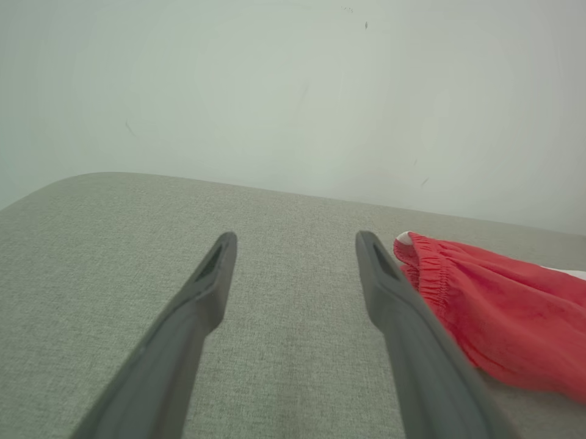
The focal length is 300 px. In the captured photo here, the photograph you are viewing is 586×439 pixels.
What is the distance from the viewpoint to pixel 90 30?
1.588 feet

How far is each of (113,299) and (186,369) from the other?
19.8cm

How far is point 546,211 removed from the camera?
63.6 centimetres

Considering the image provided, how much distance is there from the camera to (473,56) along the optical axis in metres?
0.508

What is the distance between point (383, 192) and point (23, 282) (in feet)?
1.891

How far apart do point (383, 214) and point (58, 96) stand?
60.6 centimetres

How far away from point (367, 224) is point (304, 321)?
7.47 inches

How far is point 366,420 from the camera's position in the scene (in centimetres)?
17.1

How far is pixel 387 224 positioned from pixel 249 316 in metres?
0.240

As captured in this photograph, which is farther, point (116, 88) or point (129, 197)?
point (116, 88)

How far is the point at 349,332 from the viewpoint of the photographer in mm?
222

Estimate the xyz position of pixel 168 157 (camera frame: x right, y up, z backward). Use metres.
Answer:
(-0.245, 0.123, -0.583)

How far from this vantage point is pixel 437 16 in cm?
48.3

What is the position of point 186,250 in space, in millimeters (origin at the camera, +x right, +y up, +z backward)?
(-102, -30, -282)

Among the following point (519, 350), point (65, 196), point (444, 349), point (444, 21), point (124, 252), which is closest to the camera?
point (444, 349)

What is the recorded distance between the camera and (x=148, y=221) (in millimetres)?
321

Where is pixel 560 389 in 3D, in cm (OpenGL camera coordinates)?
(17.7, -11.3, -17.9)

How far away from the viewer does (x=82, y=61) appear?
0.505 m

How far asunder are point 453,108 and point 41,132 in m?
0.783

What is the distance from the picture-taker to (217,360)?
19.2 centimetres

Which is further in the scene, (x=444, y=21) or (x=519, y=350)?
(x=444, y=21)

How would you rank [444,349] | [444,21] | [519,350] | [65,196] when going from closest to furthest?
[444,349] → [519,350] → [65,196] → [444,21]

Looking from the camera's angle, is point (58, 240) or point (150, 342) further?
point (58, 240)
